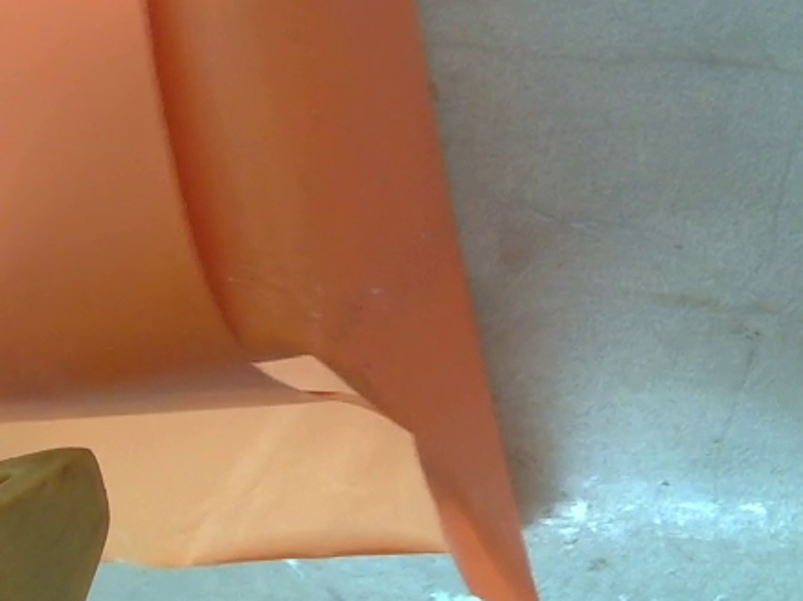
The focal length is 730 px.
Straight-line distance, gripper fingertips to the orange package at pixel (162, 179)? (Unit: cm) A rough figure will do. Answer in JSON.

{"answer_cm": 5}

